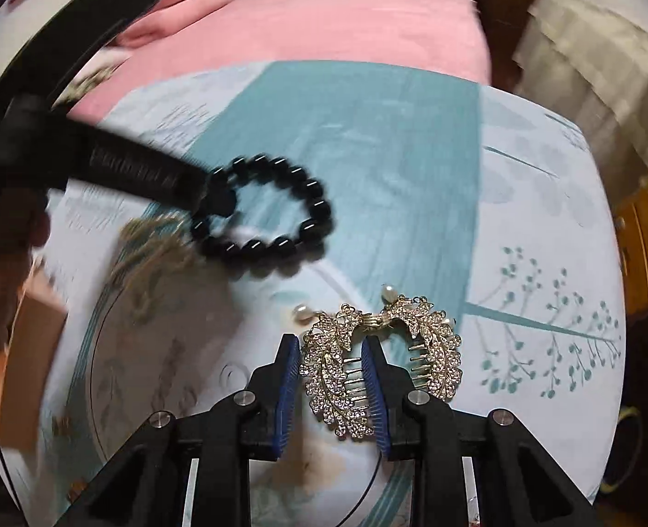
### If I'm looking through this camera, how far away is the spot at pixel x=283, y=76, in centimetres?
Roughly 22.2 centimetres.

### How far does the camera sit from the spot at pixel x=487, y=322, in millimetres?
Around 111 millimetres.

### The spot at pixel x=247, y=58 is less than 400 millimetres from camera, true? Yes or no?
no

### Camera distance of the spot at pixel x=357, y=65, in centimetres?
Around 21.6 centimetres.

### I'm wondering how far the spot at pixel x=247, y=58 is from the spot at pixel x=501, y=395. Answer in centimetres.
~75.9 centimetres

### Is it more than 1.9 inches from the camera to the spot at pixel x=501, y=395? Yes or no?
yes

